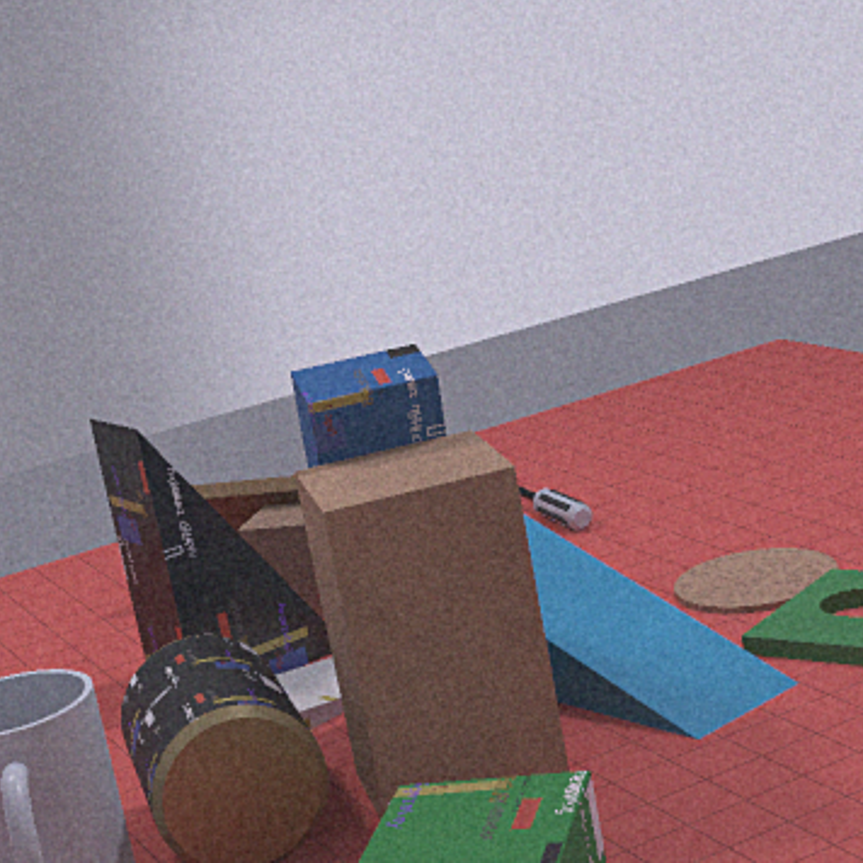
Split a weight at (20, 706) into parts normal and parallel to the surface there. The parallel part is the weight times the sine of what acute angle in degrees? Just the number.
90
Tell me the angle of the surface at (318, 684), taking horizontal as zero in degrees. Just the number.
8
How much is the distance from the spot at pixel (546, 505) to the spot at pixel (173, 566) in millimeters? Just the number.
290
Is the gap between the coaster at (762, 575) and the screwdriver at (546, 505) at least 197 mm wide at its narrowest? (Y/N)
N.
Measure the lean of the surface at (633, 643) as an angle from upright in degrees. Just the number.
71
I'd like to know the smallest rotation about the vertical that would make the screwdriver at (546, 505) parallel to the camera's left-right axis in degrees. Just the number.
67
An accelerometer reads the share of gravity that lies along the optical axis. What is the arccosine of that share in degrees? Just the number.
76
